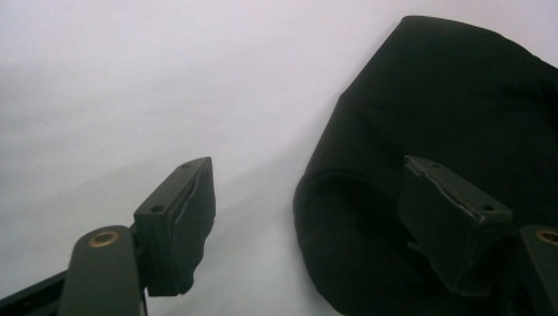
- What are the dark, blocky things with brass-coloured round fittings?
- They are the fingers of my own gripper.
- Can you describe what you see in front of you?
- I see a dark, soft-looking item lying on a plain pale surface, filling much of the right side of the view. My two gripper fingers reach in from the bottom left and bottom right, with the right one over the dark item.
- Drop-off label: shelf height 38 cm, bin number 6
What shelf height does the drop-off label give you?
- The label gives a shelf height of 38 cm.
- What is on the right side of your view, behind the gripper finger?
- It is a piece of dark fabric, possibly a garment or a hat.
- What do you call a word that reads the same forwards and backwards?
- A word that reads the same in both directions is called a palindrome.
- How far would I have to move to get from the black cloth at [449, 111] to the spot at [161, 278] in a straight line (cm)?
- 20.2 cm
